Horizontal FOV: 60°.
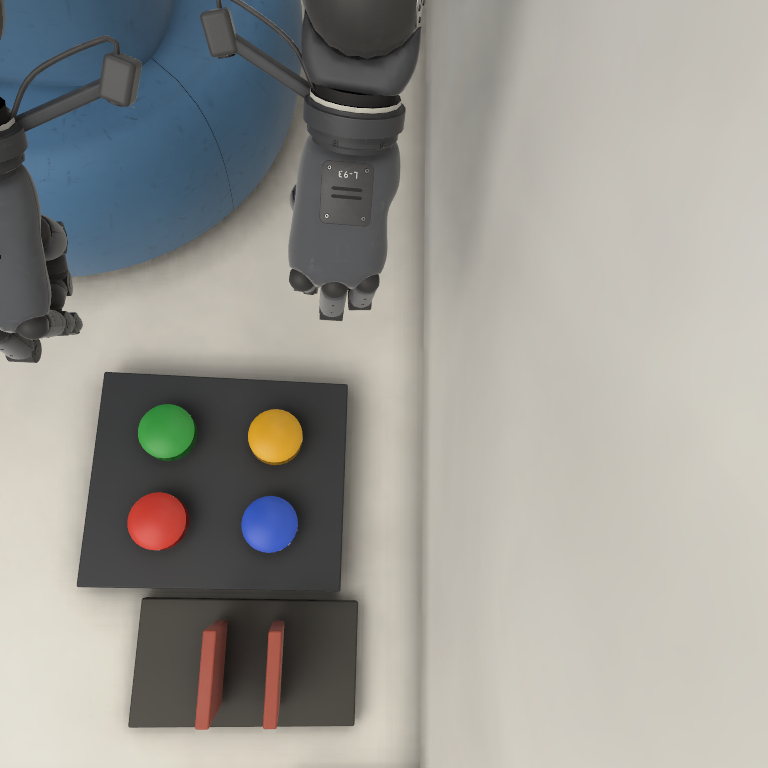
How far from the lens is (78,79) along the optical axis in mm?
597

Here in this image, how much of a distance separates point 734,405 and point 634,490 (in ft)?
0.23

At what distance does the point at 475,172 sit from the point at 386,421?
0.31m

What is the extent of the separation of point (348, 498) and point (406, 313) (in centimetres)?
23.1

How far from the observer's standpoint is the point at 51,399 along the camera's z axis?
729 mm

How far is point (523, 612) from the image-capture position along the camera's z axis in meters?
0.40

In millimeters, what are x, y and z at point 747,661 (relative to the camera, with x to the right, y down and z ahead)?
(108, 83, 199)

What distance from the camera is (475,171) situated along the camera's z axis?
57.8cm

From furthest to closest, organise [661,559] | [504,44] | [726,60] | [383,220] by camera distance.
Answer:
[504,44], [383,220], [661,559], [726,60]

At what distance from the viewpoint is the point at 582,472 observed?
324mm

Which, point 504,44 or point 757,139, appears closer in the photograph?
point 757,139

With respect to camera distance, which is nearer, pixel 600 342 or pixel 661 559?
pixel 661 559

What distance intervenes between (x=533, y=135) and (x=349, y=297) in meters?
0.17

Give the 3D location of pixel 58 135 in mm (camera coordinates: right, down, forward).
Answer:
(-288, -220, 591)

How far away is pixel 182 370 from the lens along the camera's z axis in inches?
29.72

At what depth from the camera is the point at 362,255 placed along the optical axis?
1.486 ft

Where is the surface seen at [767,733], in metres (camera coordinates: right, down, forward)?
(0.109, 0.099, 0.190)

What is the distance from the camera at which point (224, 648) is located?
2.164ft

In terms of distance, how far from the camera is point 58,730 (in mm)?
653

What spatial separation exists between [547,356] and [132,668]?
21.52 inches

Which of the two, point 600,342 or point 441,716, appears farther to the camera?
point 441,716

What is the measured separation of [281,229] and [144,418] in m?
0.28

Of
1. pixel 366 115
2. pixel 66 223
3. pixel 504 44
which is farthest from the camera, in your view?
pixel 66 223
